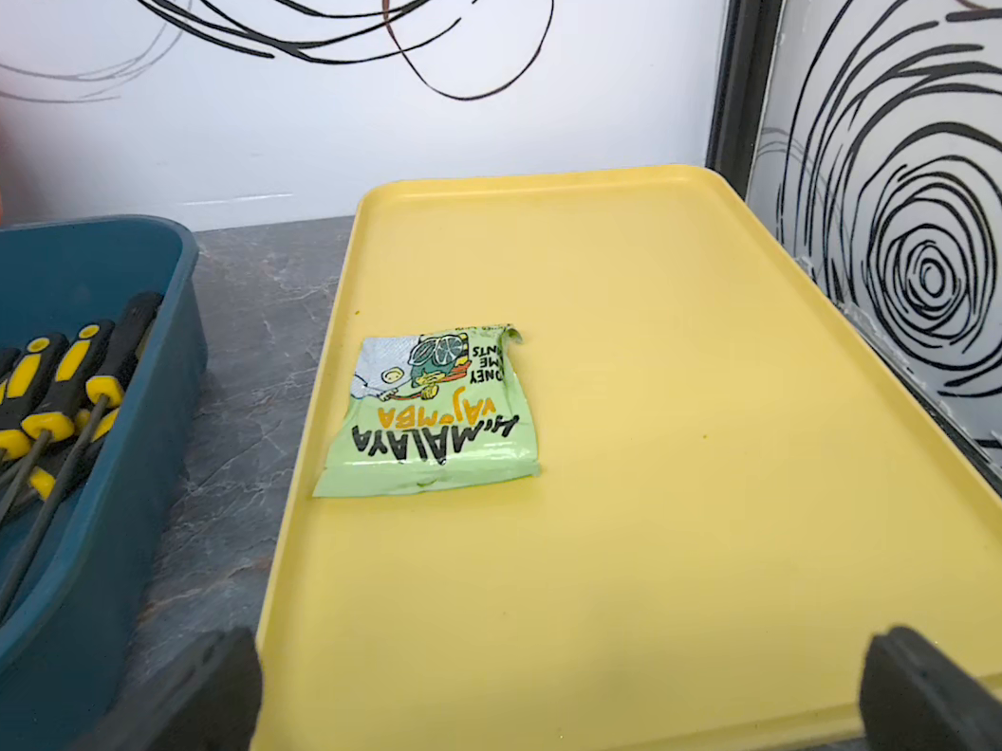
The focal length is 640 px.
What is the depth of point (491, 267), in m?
0.394
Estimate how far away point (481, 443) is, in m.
0.275
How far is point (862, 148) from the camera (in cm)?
41.5
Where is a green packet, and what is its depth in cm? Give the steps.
Location: (436, 424)
Endpoints: (344, 420), (525, 401)
Size in pixels = sqrt((525 - 344)^2 + (420 - 401)^2) = 182 px
True size ≈ 8.2 cm
Depth = focal length * true size / size in pixels = 640 * 8.2 / 182 = 28.8 cm
